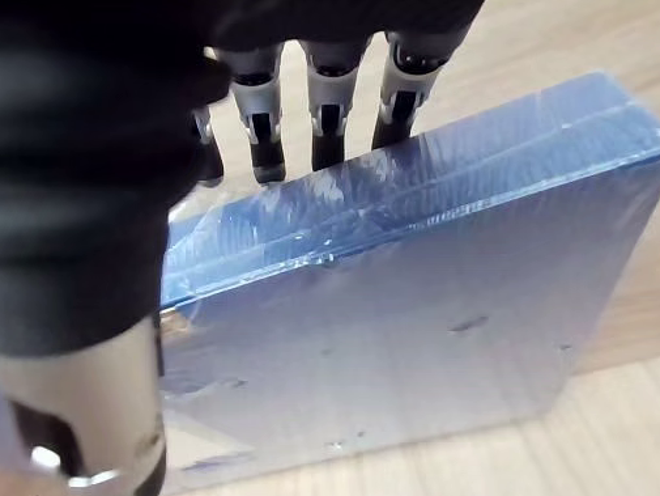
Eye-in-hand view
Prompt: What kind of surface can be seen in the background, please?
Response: A light wood-grain surface

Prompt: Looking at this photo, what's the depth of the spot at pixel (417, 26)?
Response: ~6.6 centimeters

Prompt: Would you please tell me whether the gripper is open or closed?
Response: Open, around the boxy item

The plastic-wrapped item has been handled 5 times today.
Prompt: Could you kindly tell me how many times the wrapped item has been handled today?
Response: 5 times

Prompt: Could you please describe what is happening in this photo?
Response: A black and silver robotic hand is positioned around a flat, blue and pale box-shaped item that appears to be wrapped in clear, shiny plastic. The item is on a light wood-grain surface. Several fingertips are near its upper edge, while a large, blurry part of the hand fills the left side of the view.

